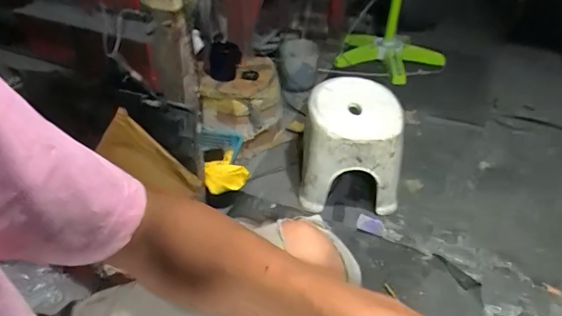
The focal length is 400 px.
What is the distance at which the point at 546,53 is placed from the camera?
201.6cm

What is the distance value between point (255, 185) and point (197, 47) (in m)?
0.47

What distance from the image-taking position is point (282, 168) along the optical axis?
1.17 meters

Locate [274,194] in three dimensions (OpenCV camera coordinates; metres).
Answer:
(-0.017, 0.103, 1.144)

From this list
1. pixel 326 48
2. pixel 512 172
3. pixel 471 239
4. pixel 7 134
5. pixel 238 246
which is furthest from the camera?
pixel 326 48

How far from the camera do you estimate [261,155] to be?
4.059 ft

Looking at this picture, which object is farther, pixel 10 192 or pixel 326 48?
pixel 326 48

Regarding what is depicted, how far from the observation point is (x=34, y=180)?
250 millimetres

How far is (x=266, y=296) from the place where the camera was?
0.859 ft

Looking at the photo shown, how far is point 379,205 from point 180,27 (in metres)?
0.63

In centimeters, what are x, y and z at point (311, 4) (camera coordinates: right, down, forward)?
(18.3, -91.9, 242.3)

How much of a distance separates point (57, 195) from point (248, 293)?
140 mm

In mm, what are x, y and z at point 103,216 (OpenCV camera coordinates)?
(-127, 42, 290)

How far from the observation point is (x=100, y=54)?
991mm

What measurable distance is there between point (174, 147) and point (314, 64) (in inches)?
37.31

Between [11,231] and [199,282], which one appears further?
[199,282]

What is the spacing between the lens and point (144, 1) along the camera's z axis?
0.73 metres

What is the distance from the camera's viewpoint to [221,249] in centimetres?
30.2

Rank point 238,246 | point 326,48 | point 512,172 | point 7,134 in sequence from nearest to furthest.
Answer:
1. point 7,134
2. point 238,246
3. point 512,172
4. point 326,48

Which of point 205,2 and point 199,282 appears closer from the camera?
point 199,282

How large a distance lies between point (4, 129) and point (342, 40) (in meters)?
2.08

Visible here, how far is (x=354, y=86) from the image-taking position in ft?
3.61

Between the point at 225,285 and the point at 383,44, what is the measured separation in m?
1.71
